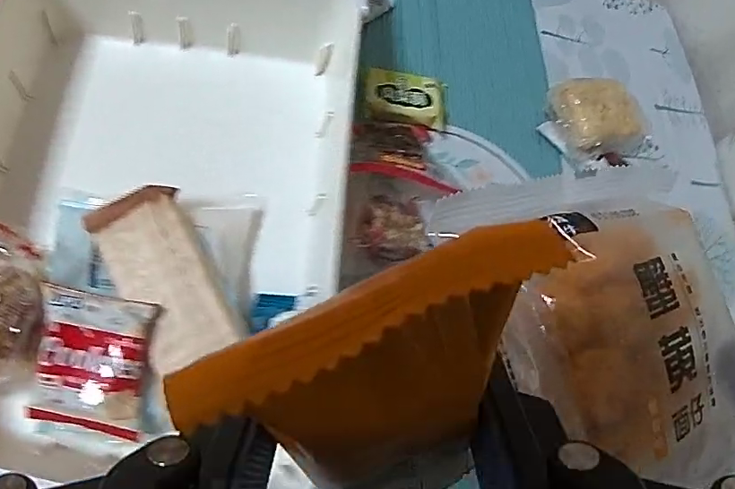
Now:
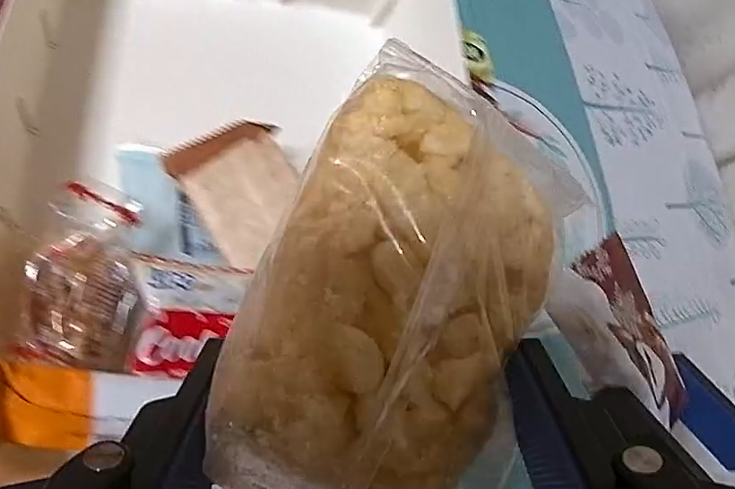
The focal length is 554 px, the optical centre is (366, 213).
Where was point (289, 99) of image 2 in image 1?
[220, 147]
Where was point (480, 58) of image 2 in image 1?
[428, 105]
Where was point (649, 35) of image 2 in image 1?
[665, 72]
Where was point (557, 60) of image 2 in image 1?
[536, 103]
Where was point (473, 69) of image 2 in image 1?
[419, 117]
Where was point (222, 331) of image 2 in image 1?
[105, 346]
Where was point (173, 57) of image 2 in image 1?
[125, 109]
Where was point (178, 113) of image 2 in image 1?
[121, 160]
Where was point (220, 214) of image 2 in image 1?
[119, 263]
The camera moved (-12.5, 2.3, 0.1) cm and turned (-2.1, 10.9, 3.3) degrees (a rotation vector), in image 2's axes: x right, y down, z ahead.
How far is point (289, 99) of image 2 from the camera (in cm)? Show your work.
In image 1: (220, 147)
Lens distortion: small
With the camera's turn undone = (220, 147) rotated by (2.1, -10.9, -3.3) degrees = (94, 133)
Shift in x = 94 − 289 = -195 px
Pixels from centre = 94 − 366 = -272 px
Depth = (focal length × move right − pixels from centre × move ahead) / shift = (554 × (-12.5) − (-272) × 0.1) / (-195) = (-6925 − (-27.2)) / (-195) = -6897.8 / (-195) = 35.4 cm
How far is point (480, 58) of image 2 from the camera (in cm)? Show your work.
In image 1: (428, 105)
Lens distortion: small
With the camera's turn undone = (428, 105) rotated by (2.1, -10.9, -3.3) degrees = (315, 84)
Shift in x = 315 − 480 = -165 px
Pixels from centre = 315 − 366 = -51 px
Depth = (focal length × move right − pixels from centre × move ahead) / shift = (554 × (-12.5) − (-51) × 0.1) / (-165) = (-6925 − (-5.1)) / (-165) = -6919.9 / (-165) = 41.9 cm
